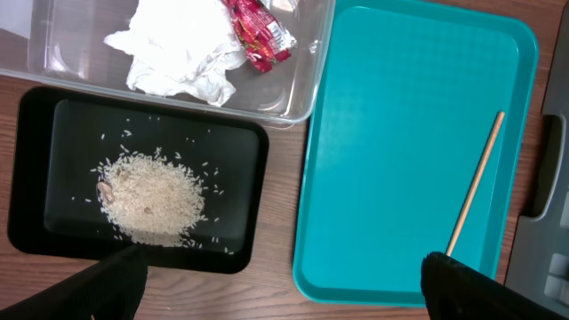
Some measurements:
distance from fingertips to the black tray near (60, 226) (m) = 0.391
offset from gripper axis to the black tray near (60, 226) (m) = left 0.284 and down 0.160
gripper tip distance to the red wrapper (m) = 0.302
